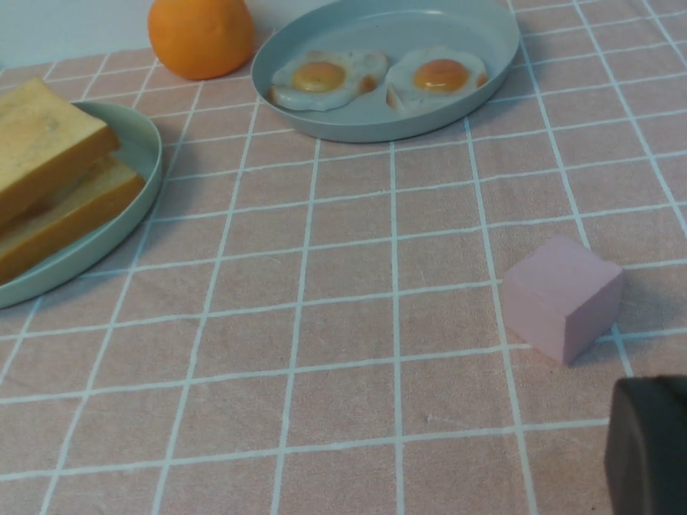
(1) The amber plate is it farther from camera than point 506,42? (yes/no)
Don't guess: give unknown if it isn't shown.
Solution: unknown
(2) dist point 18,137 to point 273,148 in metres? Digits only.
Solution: 0.173
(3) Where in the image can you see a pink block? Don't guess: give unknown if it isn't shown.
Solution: 561,297
